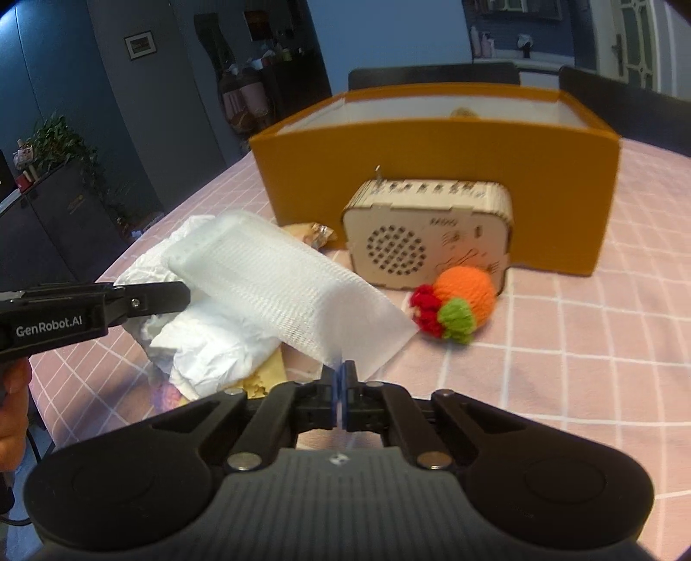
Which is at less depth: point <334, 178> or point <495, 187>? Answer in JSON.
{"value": "point <495, 187>"}
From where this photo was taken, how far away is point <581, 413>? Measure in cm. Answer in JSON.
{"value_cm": 13.6}
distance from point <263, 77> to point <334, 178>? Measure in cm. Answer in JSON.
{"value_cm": 305.3}
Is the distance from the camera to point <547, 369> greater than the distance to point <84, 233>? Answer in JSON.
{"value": false}
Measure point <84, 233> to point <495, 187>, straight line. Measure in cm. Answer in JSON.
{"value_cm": 190.3}
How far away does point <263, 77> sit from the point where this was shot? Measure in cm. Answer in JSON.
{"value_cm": 249.4}
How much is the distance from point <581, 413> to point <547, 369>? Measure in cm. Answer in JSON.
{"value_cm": 3.7}
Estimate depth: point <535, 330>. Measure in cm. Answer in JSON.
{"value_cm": 18.6}
